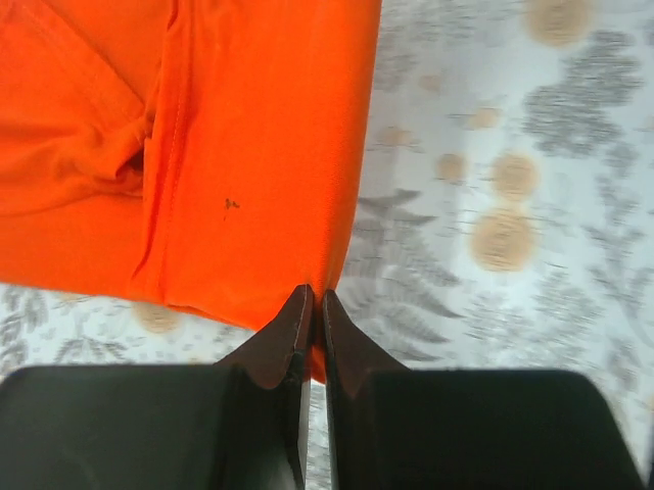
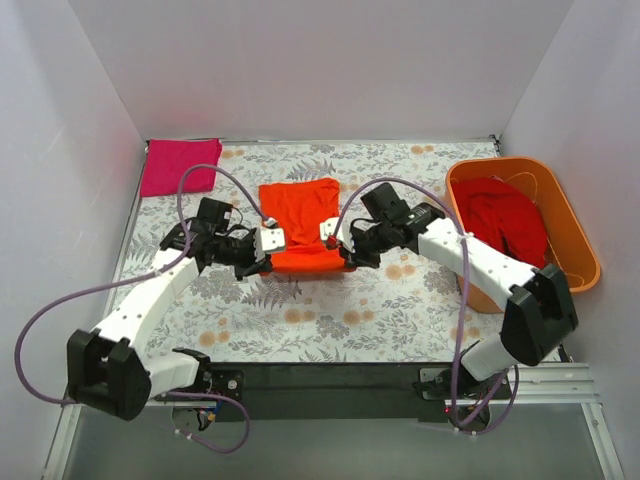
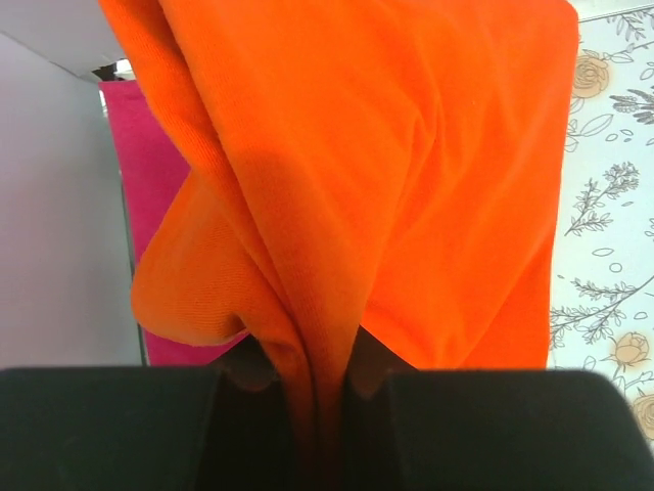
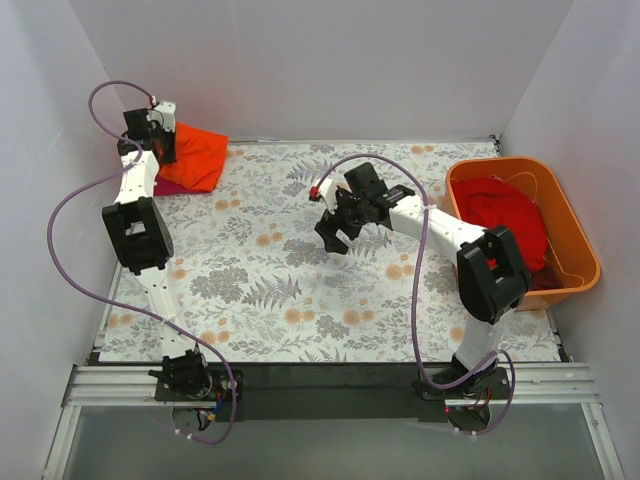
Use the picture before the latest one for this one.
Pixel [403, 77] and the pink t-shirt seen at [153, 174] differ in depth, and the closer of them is pixel [403, 77].
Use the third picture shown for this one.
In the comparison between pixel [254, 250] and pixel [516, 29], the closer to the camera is pixel [254, 250].
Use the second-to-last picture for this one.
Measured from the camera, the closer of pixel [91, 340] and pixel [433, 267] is pixel [433, 267].
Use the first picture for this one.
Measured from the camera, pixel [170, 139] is 26 centimetres away.
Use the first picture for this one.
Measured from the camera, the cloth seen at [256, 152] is 26 centimetres away.
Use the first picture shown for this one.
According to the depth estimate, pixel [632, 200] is 25 centimetres from the camera.
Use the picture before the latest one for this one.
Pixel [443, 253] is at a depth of 19 centimetres.
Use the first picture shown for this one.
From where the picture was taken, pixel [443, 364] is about 26 centimetres away.
